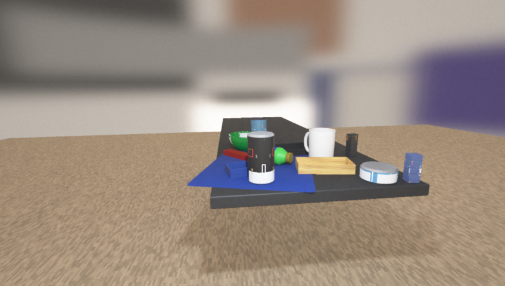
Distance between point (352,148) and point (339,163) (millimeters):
128 millimeters
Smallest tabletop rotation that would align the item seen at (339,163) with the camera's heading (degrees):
86 degrees
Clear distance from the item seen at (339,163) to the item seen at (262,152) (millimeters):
79 millimeters
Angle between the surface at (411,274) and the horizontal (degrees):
0 degrees
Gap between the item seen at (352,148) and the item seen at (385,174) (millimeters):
165 millimeters
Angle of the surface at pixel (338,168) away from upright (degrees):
2 degrees
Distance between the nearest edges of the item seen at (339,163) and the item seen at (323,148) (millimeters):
9 millimeters
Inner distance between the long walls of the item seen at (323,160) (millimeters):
73 millimeters
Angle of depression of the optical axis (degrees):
12 degrees
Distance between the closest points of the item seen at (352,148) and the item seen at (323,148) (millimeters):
79 millimeters
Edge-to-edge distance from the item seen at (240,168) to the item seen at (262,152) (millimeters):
9 millimeters
